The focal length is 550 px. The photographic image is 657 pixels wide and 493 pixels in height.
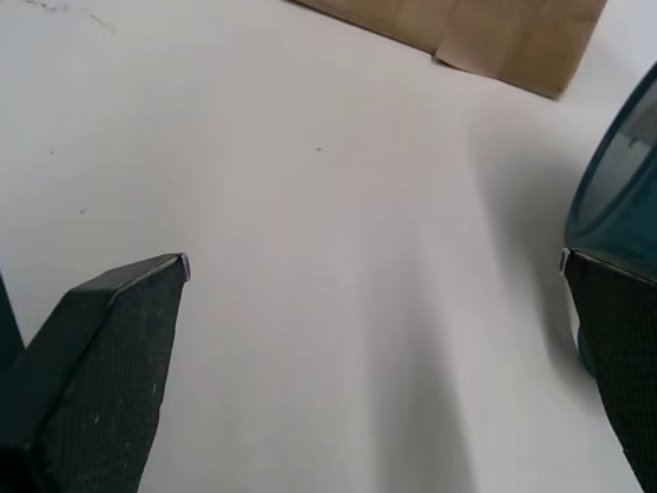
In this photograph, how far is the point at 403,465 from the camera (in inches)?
4.91

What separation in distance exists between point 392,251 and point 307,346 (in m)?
0.04

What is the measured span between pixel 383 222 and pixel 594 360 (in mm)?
92

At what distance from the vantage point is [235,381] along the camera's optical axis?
13.0 cm

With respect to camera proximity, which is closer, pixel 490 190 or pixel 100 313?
pixel 100 313

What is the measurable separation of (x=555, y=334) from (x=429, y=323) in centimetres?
4.0

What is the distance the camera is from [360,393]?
13.5 cm

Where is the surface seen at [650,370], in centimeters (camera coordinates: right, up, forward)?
(4.4, -1.7, 7.2)

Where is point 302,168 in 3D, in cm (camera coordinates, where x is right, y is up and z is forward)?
(-0.9, 2.6, 18.2)

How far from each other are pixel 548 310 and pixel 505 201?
0.152ft

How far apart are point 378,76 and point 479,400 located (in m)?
0.14

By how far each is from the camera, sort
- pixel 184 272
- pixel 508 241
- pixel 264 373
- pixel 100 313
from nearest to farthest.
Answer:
pixel 100 313
pixel 184 272
pixel 264 373
pixel 508 241

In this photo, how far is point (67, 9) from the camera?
211mm

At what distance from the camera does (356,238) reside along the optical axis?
0.17 meters

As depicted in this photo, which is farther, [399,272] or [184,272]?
[399,272]

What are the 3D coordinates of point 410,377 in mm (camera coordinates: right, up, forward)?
(21, -34, 140)

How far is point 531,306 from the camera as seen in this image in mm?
164

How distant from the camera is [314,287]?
0.15 m

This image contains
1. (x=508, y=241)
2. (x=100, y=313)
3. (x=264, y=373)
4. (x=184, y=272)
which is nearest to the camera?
(x=100, y=313)

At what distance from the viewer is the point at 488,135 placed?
218mm

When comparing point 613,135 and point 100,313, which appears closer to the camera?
point 100,313

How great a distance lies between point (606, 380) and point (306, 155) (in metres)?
0.12

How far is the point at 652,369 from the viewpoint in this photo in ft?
0.24
